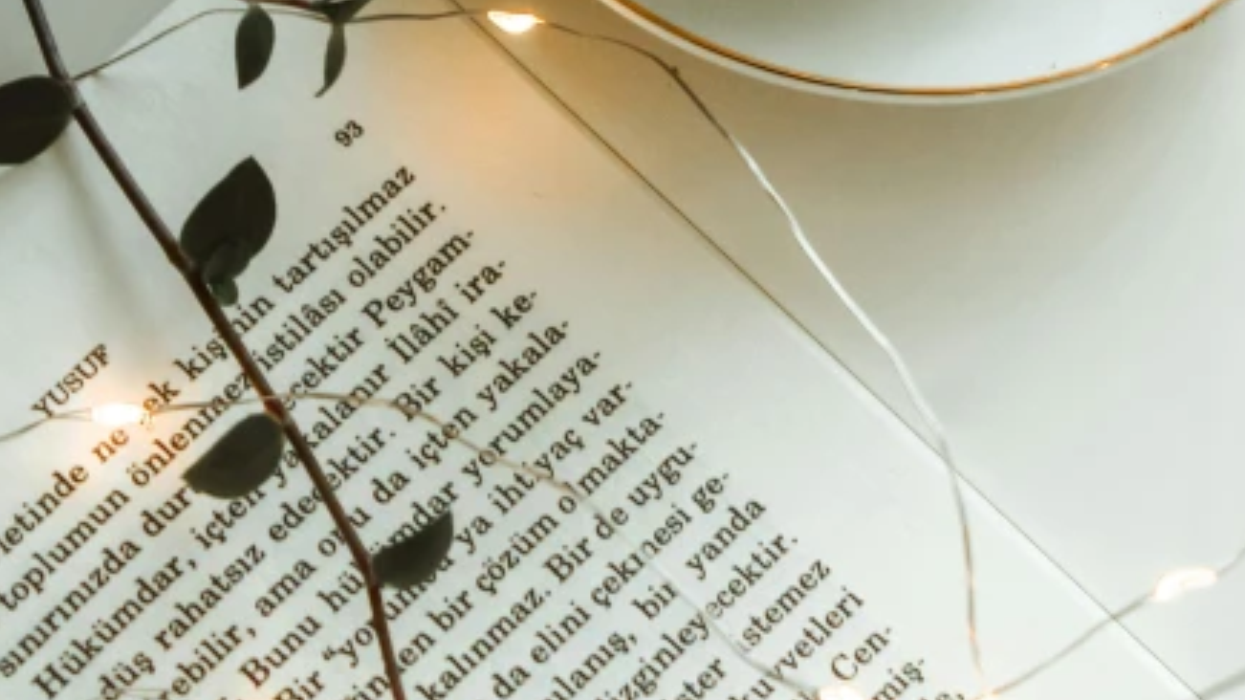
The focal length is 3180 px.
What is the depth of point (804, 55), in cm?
39.0
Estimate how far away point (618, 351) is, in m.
0.41
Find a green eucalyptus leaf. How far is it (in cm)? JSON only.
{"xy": [230, 225], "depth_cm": 39.1}
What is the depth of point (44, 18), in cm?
40.6
